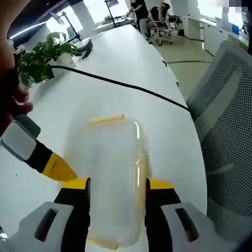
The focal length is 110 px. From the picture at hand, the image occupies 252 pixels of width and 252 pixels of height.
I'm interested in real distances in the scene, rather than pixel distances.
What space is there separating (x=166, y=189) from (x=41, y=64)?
0.672 meters

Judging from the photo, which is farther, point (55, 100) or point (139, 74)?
point (55, 100)

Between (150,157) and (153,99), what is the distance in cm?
14.0

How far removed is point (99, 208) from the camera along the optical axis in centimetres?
15.9

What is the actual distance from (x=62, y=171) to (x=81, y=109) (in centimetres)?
25.2

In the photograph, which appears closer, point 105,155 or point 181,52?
point 105,155

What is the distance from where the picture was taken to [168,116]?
0.226m

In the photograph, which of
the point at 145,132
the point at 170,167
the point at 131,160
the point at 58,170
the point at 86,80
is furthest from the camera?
the point at 86,80

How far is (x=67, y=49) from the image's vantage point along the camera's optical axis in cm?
44.3

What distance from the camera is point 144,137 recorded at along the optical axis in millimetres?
215

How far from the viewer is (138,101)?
0.265 meters

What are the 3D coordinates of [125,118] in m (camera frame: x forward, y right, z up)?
(0.249, -0.001, 0.016)

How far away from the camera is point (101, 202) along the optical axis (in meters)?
0.166

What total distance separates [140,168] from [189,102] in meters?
0.184

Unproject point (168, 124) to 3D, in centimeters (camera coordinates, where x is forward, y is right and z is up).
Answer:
(21.6, 8.7, 0.3)

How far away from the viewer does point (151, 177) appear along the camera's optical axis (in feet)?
0.567

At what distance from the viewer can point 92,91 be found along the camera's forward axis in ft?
1.126

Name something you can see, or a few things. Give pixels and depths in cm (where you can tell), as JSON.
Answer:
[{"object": "black cable", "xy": [131, 86]}, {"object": "clear plastic container", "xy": [112, 173]}, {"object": "white table", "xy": [89, 94], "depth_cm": 33.7}, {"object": "grey mesh chair", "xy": [241, 136]}, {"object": "potted plant", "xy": [41, 57], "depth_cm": 36.7}]
